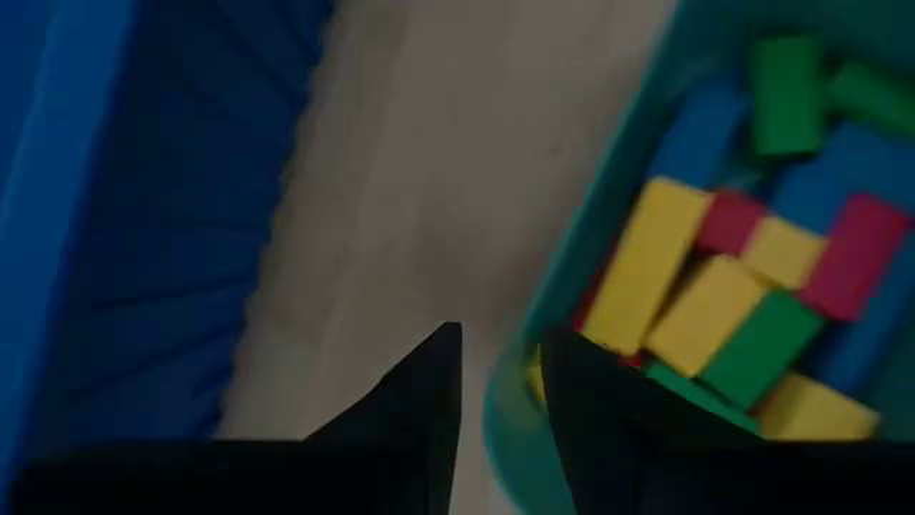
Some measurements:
**Sweeping the red block seen at 868,229 closer to the blue block seen at 701,136: fingers go on which side of the red block seen at 868,229, left or right, in the camera view?**
right

**If the hand sits mid-frame, which side of it, right or left, has more room to spare because of the green bar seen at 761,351?**
left

**From the camera's view, does putting your hand on the left side of the blue block seen at 701,136 and pushing move the blue block seen at 701,136 toward the red block seen at 868,229?**
yes

**If you index the photo as a matrix with rows counted from the top, does the green bar sit in a later row than the blue block seen at 701,136?**
yes

**Which side of the green bar would you tap to send it away from the middle of the picture, right or left?**
left

